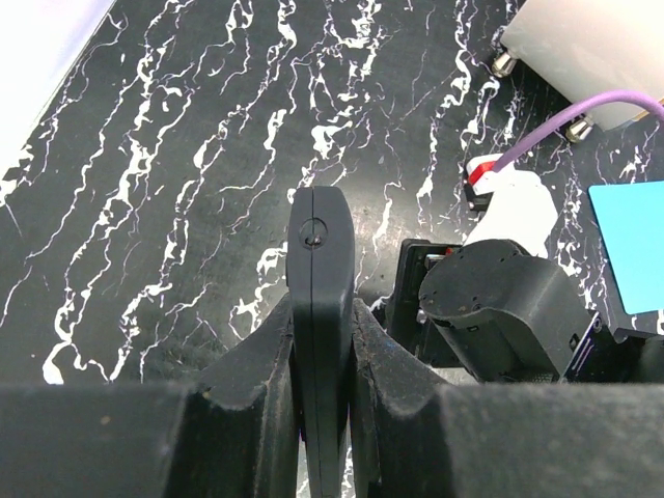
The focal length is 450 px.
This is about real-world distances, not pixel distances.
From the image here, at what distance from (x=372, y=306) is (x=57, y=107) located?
361 millimetres

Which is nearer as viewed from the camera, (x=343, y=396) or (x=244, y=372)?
(x=244, y=372)

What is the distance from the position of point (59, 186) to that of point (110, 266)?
9.0cm

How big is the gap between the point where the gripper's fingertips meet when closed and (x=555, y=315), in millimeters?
116

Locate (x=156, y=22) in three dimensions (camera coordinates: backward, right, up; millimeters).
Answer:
(-480, -189, 244)

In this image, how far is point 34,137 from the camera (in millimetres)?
416

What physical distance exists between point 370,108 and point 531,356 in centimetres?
37.3

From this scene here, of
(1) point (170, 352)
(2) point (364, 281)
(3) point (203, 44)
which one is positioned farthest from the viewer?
(3) point (203, 44)

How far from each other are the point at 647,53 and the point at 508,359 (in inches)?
14.62

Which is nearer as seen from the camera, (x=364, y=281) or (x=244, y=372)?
(x=244, y=372)

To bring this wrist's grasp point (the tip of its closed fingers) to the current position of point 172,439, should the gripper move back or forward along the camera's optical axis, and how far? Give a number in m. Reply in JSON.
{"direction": "back", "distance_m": 0.111}

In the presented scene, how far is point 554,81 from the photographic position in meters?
0.512

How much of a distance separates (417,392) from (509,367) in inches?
6.57

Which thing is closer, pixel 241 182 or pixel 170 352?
pixel 170 352

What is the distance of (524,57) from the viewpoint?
516 mm

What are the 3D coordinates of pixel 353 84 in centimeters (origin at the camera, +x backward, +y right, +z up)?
(-51.5, 2.5, 18.9)

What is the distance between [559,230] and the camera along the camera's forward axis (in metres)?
0.523

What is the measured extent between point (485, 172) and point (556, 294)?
0.142 m

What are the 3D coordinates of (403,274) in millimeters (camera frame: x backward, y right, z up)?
(-340, 54, -19)

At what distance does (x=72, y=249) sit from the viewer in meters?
0.395

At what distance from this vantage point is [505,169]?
1.061 feet

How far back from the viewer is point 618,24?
414 millimetres

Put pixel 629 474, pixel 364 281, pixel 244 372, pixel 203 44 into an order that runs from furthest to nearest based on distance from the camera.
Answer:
pixel 203 44 > pixel 364 281 > pixel 244 372 > pixel 629 474

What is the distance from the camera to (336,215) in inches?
3.79

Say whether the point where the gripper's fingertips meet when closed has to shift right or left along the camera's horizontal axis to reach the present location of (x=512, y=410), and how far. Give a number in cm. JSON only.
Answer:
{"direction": "right", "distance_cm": 1.6}

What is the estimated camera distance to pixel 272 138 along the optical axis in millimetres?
471

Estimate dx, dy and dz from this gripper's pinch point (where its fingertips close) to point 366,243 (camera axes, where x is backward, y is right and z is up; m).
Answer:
(-0.313, 0.038, 0.025)
